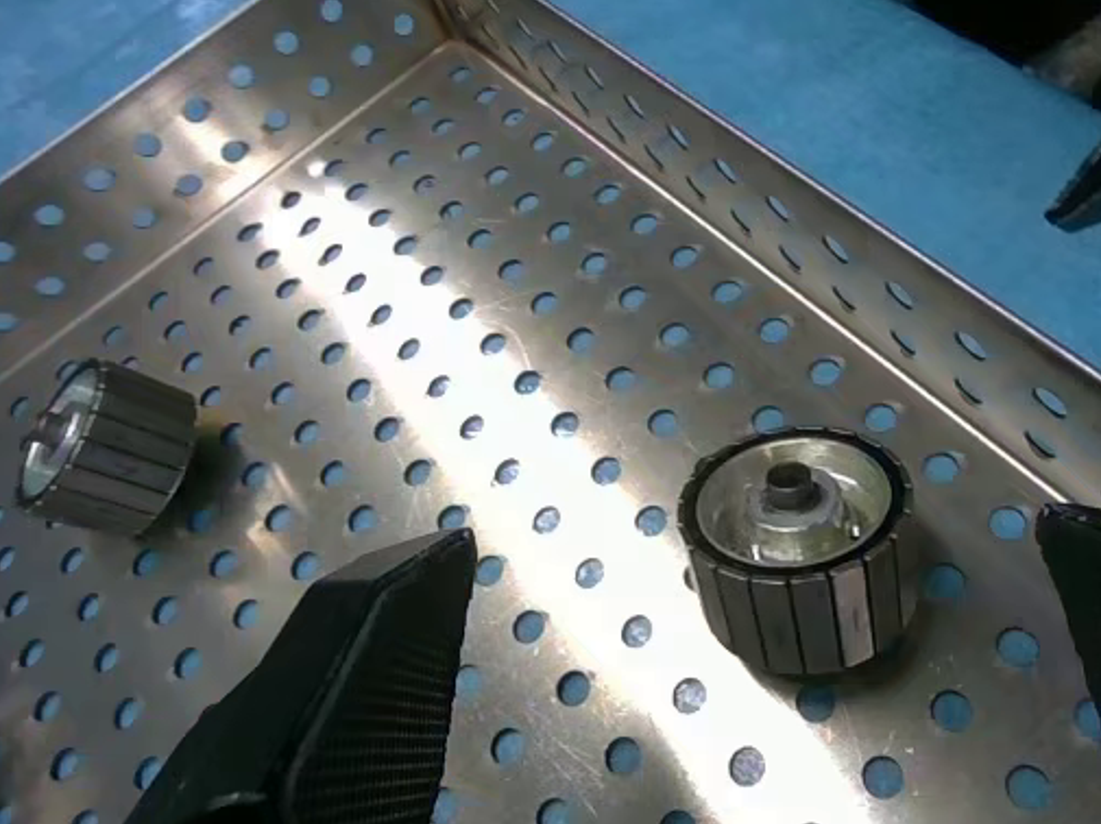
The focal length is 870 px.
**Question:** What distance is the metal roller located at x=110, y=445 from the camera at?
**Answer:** about 7.1 in

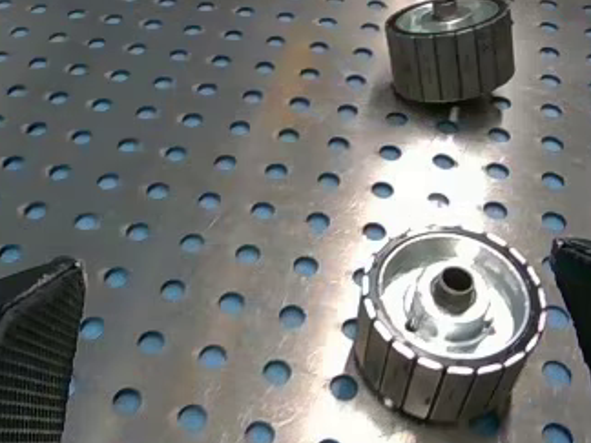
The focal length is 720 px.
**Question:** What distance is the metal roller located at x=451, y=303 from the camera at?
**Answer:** about 6.6 in

